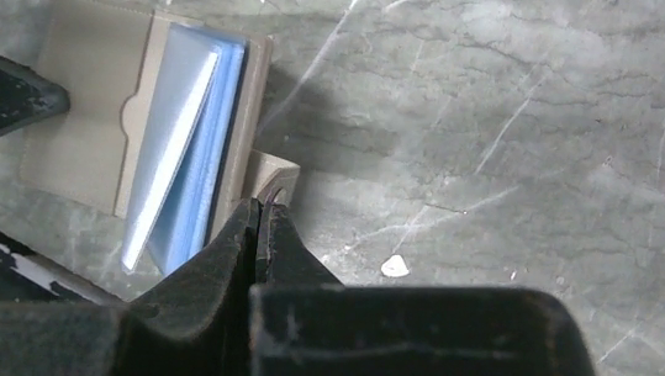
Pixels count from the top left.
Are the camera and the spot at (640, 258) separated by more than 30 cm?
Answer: No
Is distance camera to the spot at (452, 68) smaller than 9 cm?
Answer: No
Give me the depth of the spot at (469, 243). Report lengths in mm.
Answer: 208 mm
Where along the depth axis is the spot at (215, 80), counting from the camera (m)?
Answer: 0.18 m
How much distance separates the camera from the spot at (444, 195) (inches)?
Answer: 8 in
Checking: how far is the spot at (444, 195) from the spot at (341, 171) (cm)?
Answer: 4 cm
